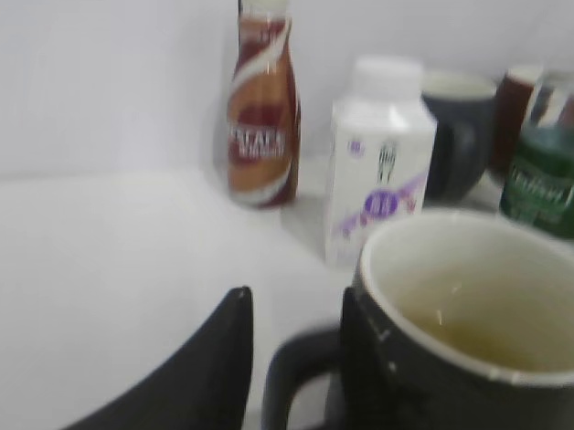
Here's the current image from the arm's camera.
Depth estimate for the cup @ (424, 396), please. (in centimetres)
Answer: About 7.1 centimetres.
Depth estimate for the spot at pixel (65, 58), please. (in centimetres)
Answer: About 33.6 centimetres.
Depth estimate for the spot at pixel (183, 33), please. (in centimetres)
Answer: About 34.9 centimetres.
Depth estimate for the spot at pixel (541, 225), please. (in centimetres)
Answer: About 28.0 centimetres.
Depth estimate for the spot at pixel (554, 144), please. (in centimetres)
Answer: About 26.0 centimetres.
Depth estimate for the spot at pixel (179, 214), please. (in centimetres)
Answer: About 33.4 centimetres.
